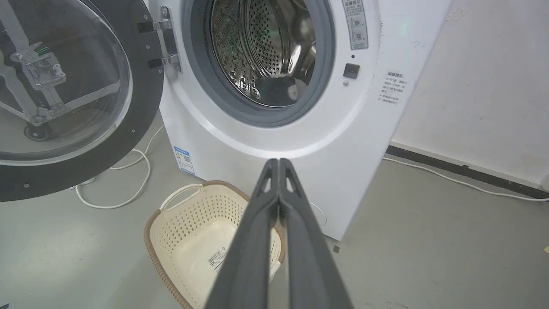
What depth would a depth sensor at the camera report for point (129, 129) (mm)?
457 mm
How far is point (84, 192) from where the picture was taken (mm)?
733 mm
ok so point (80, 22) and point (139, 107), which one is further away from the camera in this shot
point (139, 107)
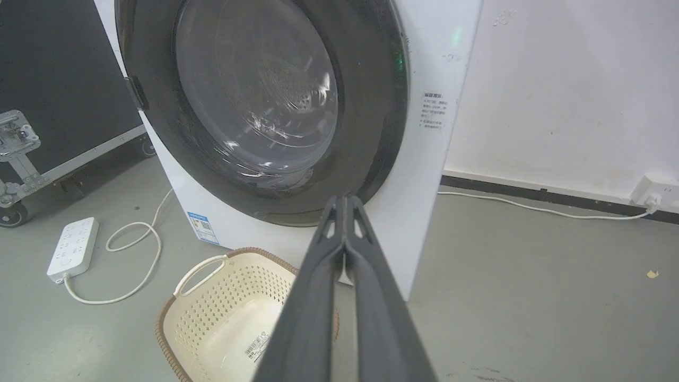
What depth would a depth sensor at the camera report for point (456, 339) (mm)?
553 mm
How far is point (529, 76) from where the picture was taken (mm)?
715 mm
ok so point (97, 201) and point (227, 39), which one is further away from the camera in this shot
point (97, 201)
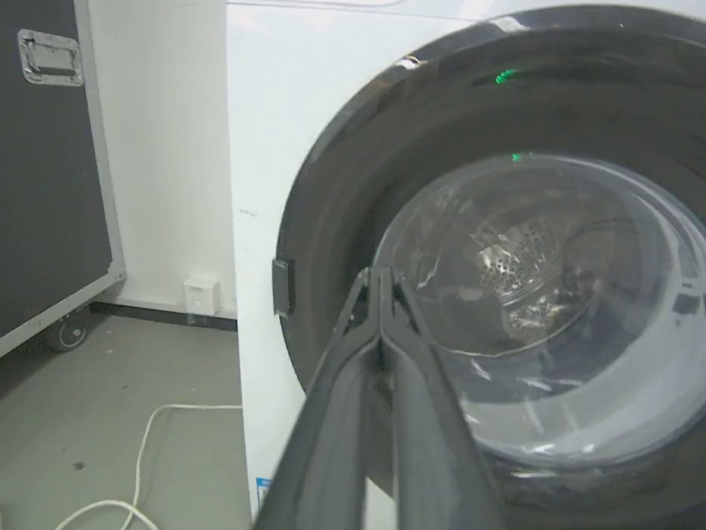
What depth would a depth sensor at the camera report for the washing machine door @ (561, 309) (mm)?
413 mm
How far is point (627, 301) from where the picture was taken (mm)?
389 mm
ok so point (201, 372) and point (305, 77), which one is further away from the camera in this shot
point (201, 372)
